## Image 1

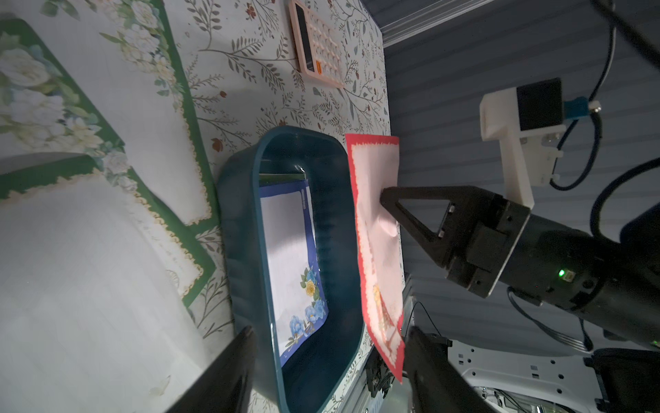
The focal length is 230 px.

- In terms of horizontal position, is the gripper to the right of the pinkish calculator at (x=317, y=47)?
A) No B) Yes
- B) Yes
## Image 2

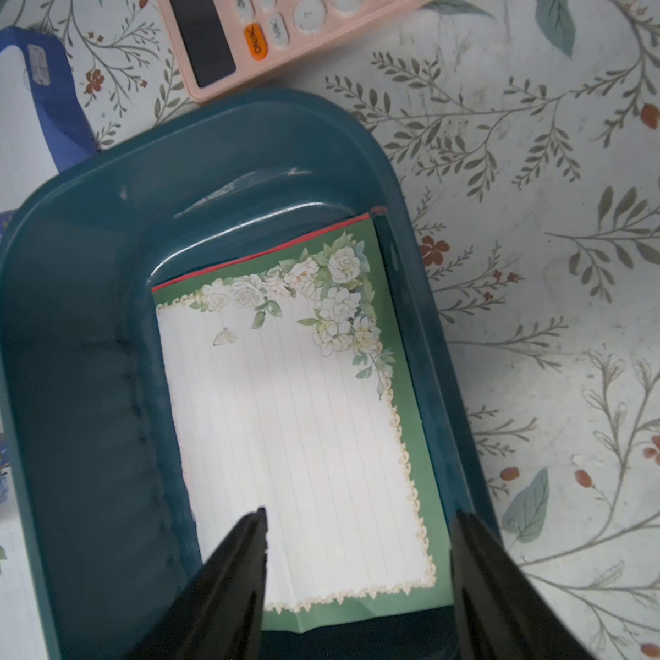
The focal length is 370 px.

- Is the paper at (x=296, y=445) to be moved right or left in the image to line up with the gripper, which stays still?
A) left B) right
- B) right
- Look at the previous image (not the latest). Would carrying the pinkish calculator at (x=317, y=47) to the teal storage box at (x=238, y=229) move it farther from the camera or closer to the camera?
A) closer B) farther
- A) closer
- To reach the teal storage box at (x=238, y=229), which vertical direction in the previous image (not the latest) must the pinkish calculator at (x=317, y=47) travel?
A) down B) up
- A) down
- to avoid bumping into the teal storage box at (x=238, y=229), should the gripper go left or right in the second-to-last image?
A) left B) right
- B) right
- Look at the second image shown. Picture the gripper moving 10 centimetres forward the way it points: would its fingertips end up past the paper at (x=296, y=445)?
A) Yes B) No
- A) Yes
